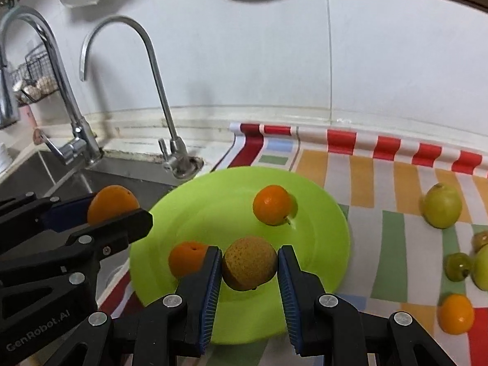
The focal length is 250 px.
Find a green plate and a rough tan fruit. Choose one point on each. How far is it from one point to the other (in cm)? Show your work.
Green plate: pixel (210, 210), depth ~ 29.4 cm
Rough tan fruit: pixel (251, 258), depth ~ 11.0 cm
Gap in the image plane ~ 4.7 cm
Depth gap = 29.4 - 11.0 = 18.4 cm
Distance = sqrt(gap in the image plane**2 + depth gap**2) = sqrt(4.7**2 + 18.4**2) = 19.0 cm
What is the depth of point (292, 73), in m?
0.339
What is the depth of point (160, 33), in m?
0.362
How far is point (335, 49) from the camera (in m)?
0.292
